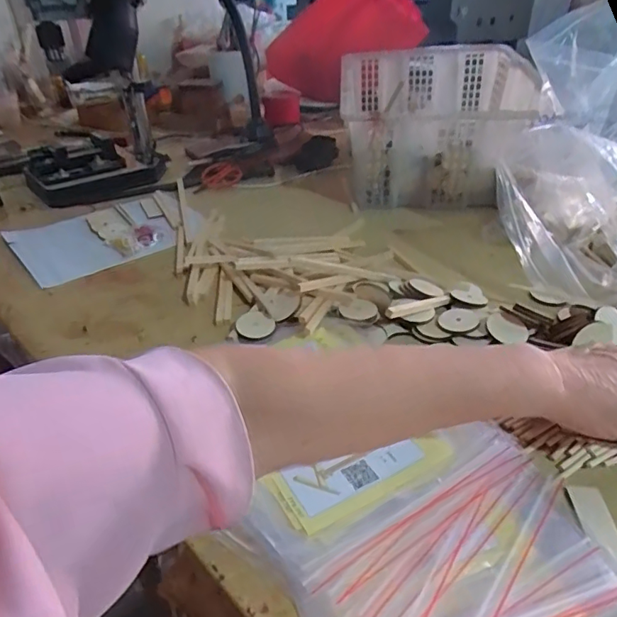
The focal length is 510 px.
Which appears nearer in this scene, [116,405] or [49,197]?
[116,405]

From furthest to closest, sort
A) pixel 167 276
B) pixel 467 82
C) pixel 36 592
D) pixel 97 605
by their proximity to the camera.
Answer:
pixel 467 82
pixel 167 276
pixel 97 605
pixel 36 592

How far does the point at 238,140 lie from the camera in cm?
112.4

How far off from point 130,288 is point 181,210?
10.17 inches

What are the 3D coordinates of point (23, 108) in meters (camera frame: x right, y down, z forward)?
(-0.725, -0.508, 1.301)

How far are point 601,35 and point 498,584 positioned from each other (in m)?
0.69

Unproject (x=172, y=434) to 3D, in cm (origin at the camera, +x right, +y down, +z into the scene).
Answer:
(-6.4, 5.9, 23.9)

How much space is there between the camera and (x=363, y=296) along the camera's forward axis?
0.60m

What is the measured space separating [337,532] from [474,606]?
0.321 feet

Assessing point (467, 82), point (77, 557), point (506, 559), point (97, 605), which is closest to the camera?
point (77, 557)

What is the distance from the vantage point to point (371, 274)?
644mm

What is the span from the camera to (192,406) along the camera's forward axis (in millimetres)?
249

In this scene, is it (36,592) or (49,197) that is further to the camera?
(49,197)

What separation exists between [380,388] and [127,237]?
563 mm

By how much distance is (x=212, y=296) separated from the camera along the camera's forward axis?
64.0cm

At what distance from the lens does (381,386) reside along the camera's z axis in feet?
1.04

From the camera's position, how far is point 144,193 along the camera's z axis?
3.141 ft

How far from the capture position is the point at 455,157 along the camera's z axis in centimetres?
81.4

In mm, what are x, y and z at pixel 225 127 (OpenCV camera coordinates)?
(-196, -429, 1210)

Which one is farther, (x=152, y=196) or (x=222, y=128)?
(x=222, y=128)

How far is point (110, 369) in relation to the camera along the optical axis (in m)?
0.25

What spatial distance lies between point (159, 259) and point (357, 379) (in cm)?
51.6

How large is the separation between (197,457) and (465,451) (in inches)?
10.03
